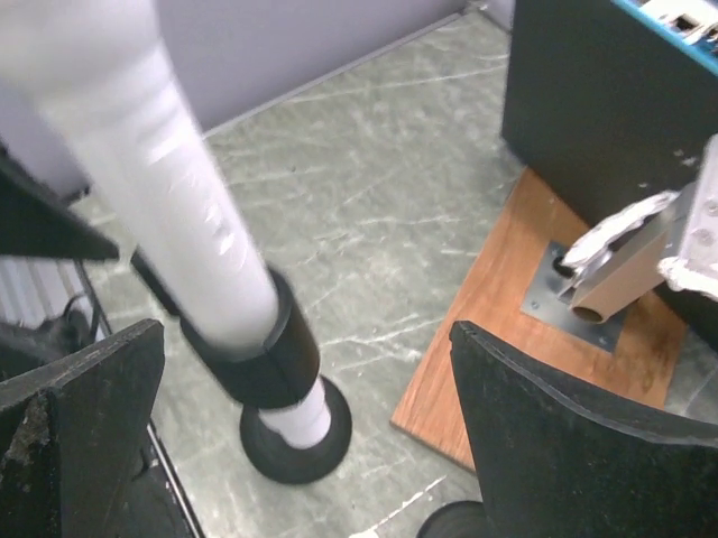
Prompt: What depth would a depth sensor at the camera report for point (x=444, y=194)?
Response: 61 cm.

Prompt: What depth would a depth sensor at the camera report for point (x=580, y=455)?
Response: 7 cm.

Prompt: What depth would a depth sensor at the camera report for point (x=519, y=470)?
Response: 10 cm.

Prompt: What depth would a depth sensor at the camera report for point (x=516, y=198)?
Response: 60 cm.

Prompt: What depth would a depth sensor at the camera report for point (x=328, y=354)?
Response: 52 cm.

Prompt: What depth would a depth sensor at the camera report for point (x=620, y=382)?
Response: 50 cm.

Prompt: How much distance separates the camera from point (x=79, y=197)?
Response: 60 cm.

